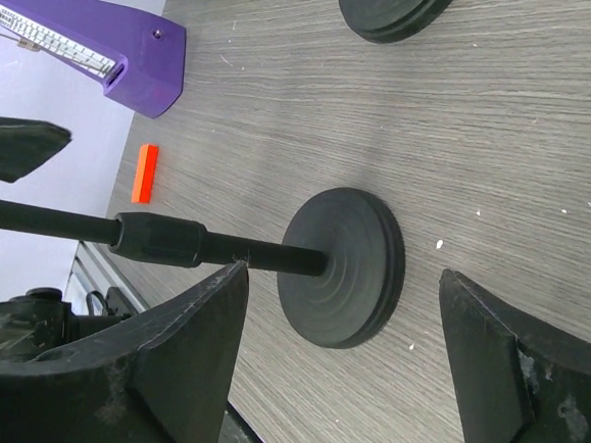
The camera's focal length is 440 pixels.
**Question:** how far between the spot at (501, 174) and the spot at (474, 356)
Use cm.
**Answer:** 15.0 centimeters

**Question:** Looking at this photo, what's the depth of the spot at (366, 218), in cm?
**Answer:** 27.3 centimeters

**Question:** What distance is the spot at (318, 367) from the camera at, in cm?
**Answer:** 30.4 centimeters

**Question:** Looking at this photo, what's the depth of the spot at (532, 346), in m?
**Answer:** 0.076 meters

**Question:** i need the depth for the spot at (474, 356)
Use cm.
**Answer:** 10.2 centimeters

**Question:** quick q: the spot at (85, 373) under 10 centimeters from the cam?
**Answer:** yes

